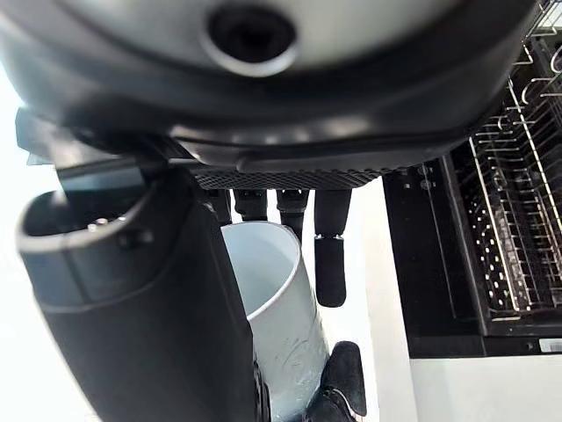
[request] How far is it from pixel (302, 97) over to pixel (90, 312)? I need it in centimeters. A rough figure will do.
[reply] 6 cm
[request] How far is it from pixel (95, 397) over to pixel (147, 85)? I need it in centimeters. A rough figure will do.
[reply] 6 cm
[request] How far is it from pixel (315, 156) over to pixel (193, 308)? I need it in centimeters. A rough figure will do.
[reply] 4 cm
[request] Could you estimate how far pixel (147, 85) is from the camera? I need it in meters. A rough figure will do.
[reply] 0.04 m
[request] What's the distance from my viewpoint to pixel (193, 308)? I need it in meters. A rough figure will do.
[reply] 0.06 m
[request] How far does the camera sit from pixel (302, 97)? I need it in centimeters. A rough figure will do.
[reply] 5 cm
